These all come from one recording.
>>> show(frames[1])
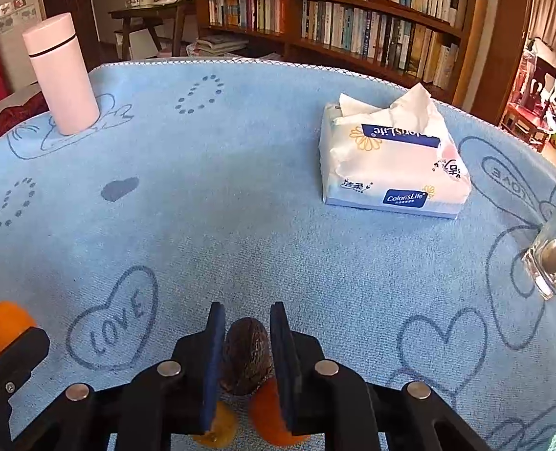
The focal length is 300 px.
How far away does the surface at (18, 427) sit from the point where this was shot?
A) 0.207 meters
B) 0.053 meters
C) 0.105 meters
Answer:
C
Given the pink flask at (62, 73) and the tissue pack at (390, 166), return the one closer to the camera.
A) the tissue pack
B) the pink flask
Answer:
A
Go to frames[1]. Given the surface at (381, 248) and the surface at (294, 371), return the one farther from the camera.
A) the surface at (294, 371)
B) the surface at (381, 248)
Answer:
B
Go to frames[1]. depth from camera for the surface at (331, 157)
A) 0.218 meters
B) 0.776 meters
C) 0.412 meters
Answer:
A
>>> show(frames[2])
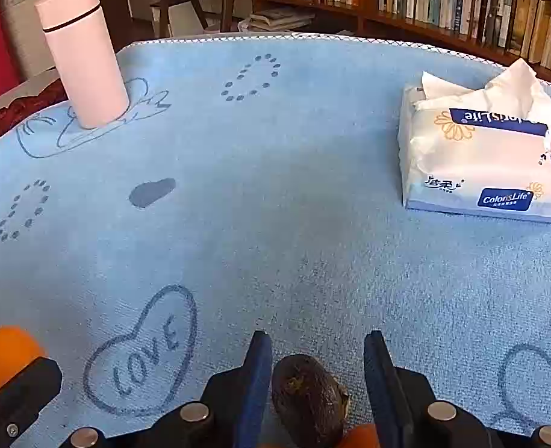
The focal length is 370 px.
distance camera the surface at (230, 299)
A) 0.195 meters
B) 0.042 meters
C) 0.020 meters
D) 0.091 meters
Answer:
A
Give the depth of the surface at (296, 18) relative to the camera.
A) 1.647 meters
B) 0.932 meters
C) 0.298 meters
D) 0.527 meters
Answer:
A
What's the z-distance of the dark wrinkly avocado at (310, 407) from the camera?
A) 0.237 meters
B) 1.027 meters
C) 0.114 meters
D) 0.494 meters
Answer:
C
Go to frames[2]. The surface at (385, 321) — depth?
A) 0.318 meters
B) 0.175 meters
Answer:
B
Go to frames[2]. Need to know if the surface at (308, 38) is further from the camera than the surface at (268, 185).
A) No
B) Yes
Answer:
B
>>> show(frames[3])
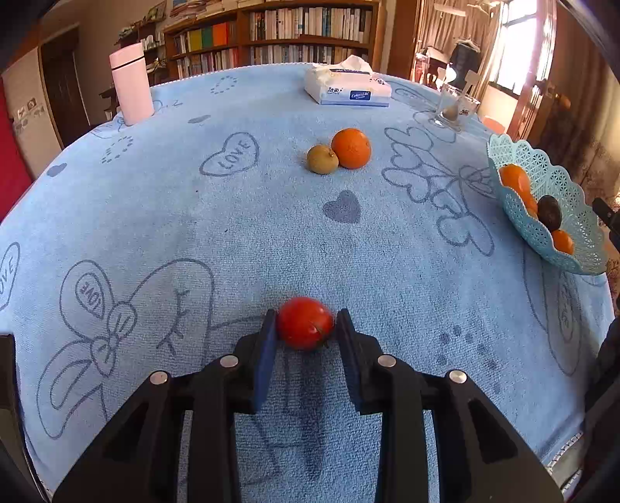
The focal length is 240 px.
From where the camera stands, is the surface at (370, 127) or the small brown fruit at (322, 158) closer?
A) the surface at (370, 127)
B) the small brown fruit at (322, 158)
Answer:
B
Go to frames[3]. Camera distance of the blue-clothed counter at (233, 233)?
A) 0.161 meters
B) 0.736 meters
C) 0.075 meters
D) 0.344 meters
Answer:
A
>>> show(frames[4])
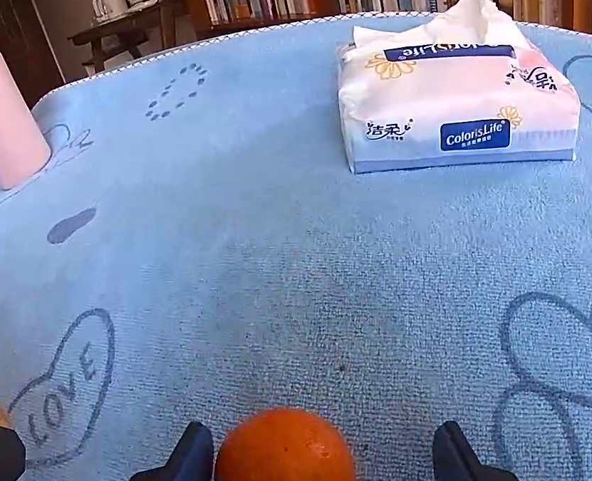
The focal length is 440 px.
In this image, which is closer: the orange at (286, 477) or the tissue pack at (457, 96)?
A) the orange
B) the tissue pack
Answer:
A
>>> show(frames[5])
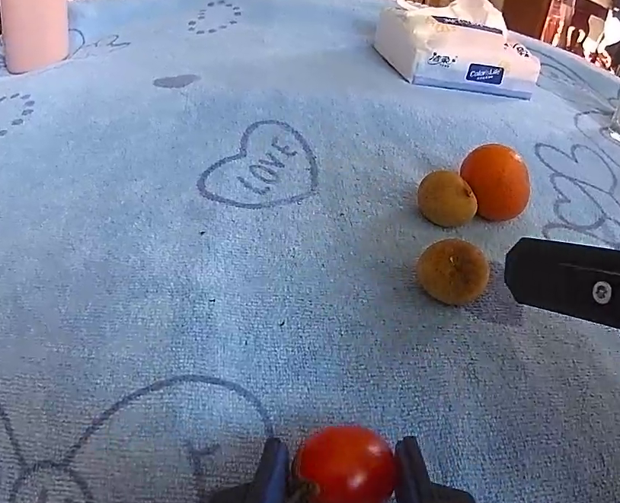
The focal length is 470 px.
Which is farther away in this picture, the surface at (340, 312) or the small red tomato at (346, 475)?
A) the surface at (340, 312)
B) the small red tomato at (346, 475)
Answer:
A
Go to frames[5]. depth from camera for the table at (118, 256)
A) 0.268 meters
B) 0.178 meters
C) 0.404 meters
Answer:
B
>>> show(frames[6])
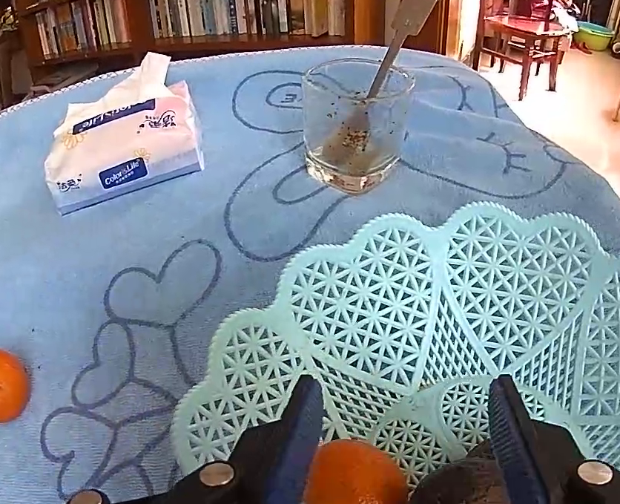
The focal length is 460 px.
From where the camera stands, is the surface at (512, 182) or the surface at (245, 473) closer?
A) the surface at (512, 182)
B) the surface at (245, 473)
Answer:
B
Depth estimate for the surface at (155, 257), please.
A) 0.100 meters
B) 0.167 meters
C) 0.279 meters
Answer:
C
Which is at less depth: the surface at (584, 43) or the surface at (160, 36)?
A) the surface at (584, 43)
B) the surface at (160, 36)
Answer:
B
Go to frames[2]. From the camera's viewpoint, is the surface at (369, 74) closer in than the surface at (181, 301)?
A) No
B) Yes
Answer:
A
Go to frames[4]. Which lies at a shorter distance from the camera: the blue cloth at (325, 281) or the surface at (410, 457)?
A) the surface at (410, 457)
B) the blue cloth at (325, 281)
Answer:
A
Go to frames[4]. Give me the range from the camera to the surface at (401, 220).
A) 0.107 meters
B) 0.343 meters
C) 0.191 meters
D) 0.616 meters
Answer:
C
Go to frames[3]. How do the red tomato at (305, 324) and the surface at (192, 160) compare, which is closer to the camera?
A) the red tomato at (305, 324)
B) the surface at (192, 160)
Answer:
A
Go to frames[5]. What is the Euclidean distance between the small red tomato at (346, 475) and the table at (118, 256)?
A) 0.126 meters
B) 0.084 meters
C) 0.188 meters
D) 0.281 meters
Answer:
A
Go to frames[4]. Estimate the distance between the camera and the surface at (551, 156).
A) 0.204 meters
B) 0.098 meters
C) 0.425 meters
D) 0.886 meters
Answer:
A
